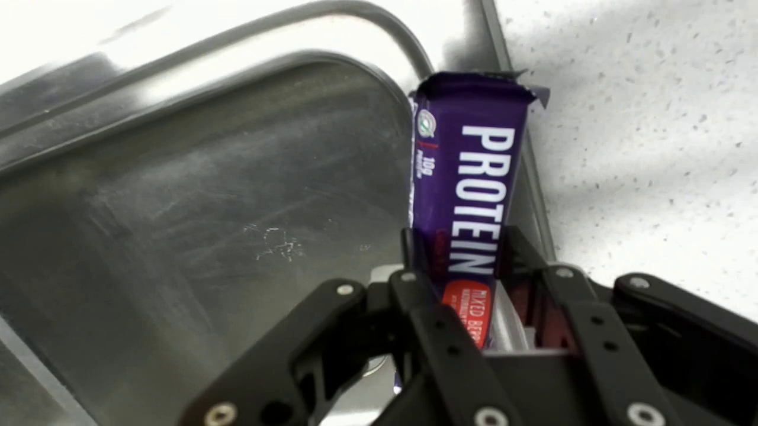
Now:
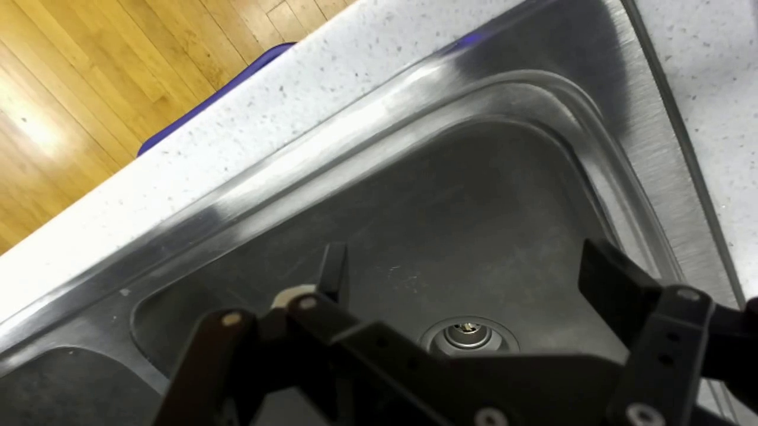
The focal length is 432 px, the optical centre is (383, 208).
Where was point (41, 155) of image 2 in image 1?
out of view
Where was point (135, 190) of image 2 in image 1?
out of view
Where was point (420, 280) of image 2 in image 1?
[296, 249]
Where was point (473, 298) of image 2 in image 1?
[347, 278]
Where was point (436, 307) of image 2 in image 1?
[309, 280]
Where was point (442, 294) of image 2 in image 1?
[317, 268]
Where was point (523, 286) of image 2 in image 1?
hidden
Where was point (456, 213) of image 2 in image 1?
[340, 184]
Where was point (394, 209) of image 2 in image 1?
[276, 165]
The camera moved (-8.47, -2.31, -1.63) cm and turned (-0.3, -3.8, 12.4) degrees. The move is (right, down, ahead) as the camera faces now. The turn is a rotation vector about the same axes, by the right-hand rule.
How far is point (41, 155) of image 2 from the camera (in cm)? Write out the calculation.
Match in image 1: out of view, so can't triangulate
Depth ≈ 130.5 cm
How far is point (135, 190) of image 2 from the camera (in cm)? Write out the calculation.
Match in image 1: out of view, so can't triangulate
Depth ≈ 27.0 cm
